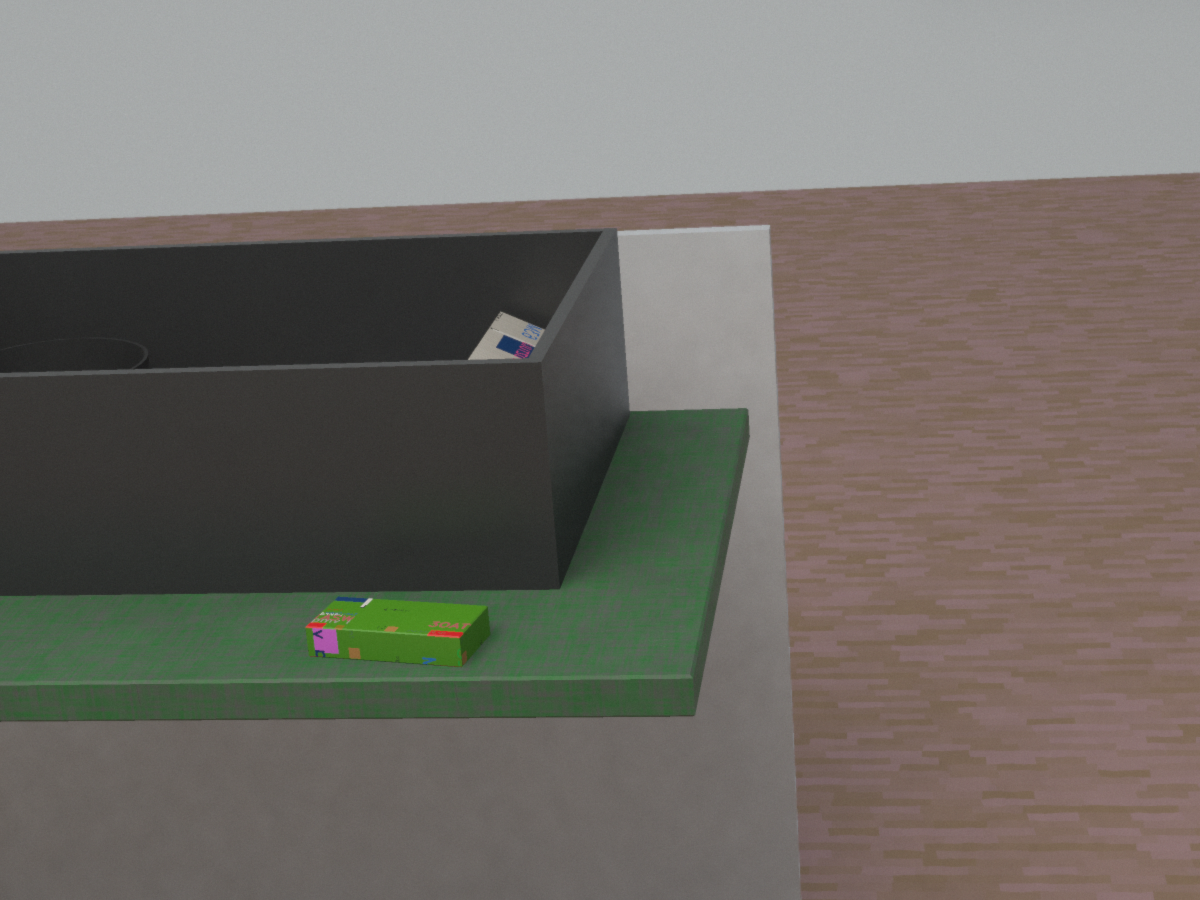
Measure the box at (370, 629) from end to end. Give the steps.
Physical size: about 12.2 cm
Endpoints: (306, 626), (487, 637)
Apparent size = sqrt((487 - 306)^2 + (637 - 626)^2) = 181 px
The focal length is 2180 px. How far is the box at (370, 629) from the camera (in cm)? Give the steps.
Depth = focal length * physical size / apparent size = 2180 * 12.2 / 181 = 146.9 cm
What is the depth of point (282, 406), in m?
1.54
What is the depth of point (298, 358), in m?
1.95
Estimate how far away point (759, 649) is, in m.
2.27
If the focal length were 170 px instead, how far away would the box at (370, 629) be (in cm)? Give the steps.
Depth = focal length * physical size / apparent size = 170 * 12.2 / 181 = 11.5 cm
